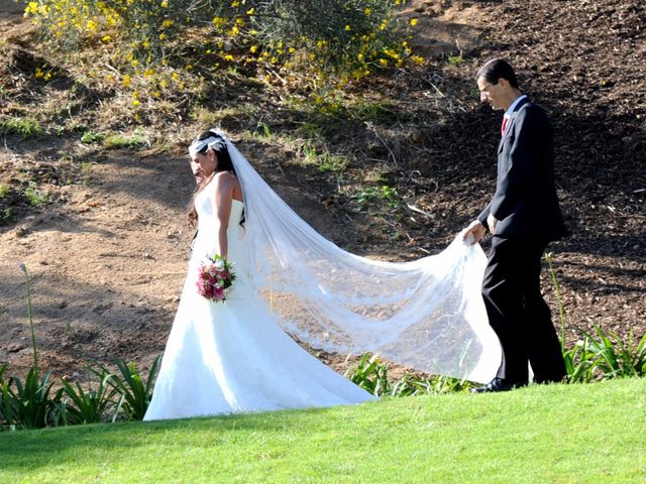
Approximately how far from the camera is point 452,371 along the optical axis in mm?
14352

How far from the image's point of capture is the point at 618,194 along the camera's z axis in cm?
2053

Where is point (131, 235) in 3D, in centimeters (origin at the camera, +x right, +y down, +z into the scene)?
(-186, -6, 2056)

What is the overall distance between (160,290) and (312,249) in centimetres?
430

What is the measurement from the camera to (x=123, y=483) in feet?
33.3

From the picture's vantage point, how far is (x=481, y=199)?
2103 cm

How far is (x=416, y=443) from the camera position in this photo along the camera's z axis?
10656mm

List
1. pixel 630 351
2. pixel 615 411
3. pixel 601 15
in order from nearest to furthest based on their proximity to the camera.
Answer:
pixel 615 411
pixel 630 351
pixel 601 15

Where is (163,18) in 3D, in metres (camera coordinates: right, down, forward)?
(-1.82, -2.54, 24.06)

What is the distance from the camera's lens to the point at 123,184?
72.7 ft

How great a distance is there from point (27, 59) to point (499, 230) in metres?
14.1

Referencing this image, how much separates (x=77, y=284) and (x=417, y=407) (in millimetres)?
7597

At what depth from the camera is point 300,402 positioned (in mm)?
13547

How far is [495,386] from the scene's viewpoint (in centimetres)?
1349

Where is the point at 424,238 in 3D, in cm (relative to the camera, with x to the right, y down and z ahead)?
(98, -3, 2037)

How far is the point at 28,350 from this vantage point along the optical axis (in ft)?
56.7

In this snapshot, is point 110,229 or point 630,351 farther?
point 110,229

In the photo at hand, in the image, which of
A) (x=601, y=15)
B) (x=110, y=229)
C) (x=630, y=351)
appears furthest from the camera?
(x=601, y=15)

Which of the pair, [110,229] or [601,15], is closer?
[110,229]

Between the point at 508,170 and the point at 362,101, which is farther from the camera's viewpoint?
the point at 362,101

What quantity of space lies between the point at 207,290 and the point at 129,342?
4000 mm

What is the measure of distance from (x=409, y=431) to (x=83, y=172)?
473 inches

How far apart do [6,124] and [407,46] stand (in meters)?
4.92
